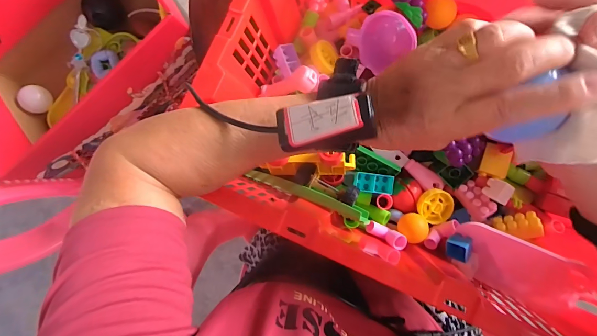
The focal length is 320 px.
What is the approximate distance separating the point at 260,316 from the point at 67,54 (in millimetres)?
693

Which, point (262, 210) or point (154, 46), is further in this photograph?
point (154, 46)

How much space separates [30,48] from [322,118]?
697mm

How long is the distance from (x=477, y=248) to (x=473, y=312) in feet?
0.390

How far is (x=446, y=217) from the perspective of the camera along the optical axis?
1.348ft

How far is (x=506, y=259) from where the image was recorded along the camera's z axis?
36.1 centimetres

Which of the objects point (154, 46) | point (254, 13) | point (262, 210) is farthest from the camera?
point (154, 46)

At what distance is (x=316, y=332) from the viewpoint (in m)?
0.289

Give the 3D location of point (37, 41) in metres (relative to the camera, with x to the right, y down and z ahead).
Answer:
(-0.504, -0.245, 0.624)

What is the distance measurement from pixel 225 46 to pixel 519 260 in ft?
1.286

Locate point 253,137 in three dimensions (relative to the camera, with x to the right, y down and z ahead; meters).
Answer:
(-0.037, -0.025, 0.267)

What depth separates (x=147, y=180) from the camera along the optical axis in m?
0.253

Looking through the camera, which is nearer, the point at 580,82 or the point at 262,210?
the point at 580,82

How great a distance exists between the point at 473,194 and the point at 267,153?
0.273m

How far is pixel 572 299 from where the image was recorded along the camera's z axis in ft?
1.093

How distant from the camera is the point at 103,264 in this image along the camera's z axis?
0.200 m

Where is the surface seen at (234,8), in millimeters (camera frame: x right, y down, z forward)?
(-68, -169, 343)

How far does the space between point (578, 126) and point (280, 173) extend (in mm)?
293

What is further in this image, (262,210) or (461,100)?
(262,210)

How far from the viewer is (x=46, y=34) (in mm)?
625

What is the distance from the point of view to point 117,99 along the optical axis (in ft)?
1.746

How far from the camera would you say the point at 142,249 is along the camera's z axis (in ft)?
0.713

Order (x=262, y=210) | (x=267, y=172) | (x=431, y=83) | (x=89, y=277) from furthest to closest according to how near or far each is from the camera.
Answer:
(x=267, y=172) → (x=262, y=210) → (x=431, y=83) → (x=89, y=277)
